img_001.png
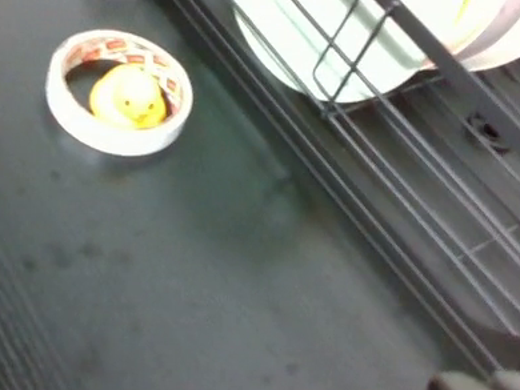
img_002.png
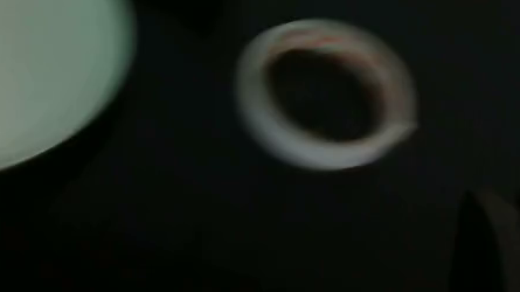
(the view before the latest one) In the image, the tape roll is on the left.
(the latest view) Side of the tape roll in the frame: right.
